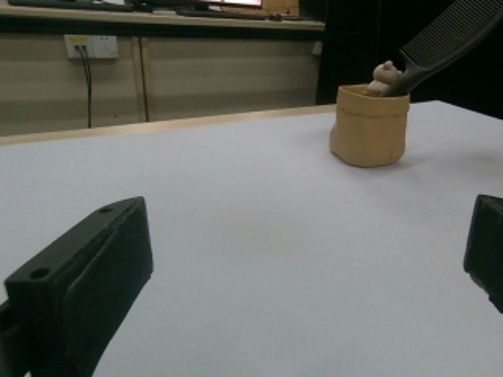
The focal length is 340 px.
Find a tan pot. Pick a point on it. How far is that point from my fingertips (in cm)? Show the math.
Where the fingertips would meet: at (302, 211), depth: about 11.4 cm
Tan pot: at (367, 137), depth: about 35.5 cm
Ahead = object depth - fingertip depth = 35.5 - 11.4 = 24.1 cm
Right of the fingertips: about 8.7 cm
Down from the fingertips: about -6.1 cm
Straight-line distance = sqrt(ahead^2 + right^2 + down^2) = sqrt(24.1^2 + 8.7^2 + (-6.1)^2) = 26.3 cm
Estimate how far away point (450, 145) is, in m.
0.456
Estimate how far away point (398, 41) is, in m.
1.220
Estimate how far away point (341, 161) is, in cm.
38.4
